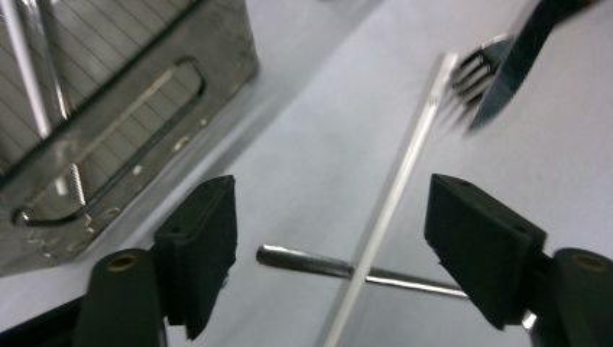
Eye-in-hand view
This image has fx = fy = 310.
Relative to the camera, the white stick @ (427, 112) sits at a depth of 17.4 centimetres.
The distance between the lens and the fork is 17.5 centimetres.
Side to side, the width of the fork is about 1.7 centimetres.
